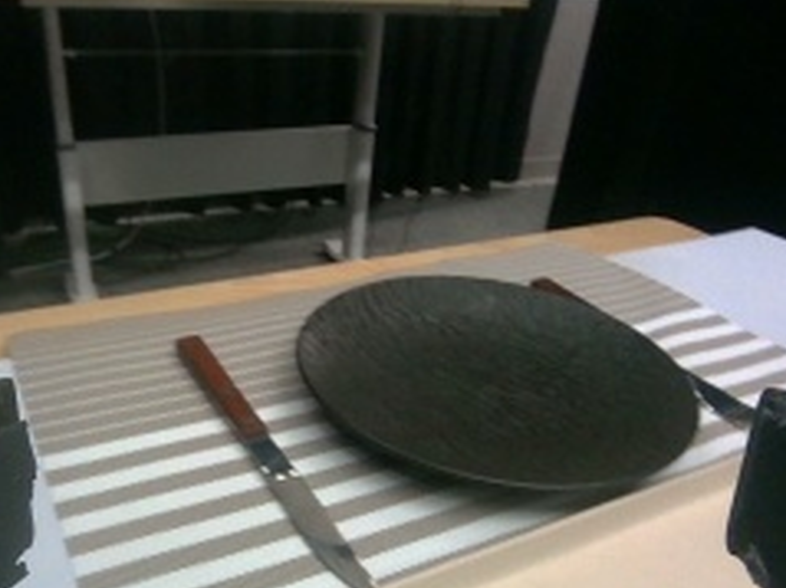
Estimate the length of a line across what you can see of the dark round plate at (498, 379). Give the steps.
Physical size ≈ 20.0 cm
Edge pixels: (298, 365), (694, 400)
Apparent size = √((694 - 298)² + (400 - 365)²) = 398 px
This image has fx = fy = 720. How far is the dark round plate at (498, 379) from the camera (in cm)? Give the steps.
Depth = focal length × physical size / apparent size = 720 × 20.0 / 398 = 36.2 cm
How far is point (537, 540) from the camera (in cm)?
28.0
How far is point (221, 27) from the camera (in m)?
1.876
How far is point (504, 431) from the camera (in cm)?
34.5
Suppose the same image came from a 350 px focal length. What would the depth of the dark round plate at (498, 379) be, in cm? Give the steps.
Depth = focal length × physical size / apparent size = 350 × 20.0 / 398 = 17.6 cm
